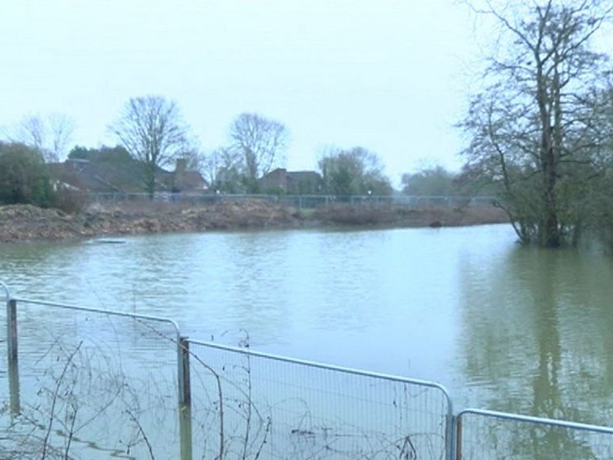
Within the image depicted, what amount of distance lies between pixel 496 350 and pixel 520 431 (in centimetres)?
403

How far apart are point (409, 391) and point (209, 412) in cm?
181

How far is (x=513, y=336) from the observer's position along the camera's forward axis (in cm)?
1091

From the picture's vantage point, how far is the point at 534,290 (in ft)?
53.9

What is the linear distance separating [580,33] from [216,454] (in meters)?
26.5

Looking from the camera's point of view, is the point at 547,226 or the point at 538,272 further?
the point at 547,226

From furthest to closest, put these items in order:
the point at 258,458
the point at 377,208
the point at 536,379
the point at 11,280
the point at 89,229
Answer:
1. the point at 377,208
2. the point at 89,229
3. the point at 11,280
4. the point at 536,379
5. the point at 258,458

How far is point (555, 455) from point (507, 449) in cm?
35

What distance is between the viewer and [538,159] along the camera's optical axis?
28.5m

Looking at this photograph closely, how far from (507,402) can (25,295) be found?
11.4 m

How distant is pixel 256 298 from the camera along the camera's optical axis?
49.8 ft

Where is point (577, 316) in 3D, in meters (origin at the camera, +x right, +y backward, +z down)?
(4.74, -12.62, 1.52)

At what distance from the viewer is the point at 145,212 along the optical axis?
47.5 metres

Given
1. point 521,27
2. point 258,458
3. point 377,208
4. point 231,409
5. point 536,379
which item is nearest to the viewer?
point 258,458

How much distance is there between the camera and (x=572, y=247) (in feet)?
91.4

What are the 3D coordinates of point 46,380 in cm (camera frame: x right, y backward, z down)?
(-263, -751, 152)

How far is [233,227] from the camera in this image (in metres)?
48.8

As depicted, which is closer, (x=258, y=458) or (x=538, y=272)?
(x=258, y=458)

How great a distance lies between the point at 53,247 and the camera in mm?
30317

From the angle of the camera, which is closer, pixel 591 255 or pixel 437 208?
pixel 591 255

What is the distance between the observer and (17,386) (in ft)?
24.0

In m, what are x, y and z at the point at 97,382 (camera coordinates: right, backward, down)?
(-2.07, -7.36, 1.51)

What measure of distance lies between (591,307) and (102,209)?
36.5 m
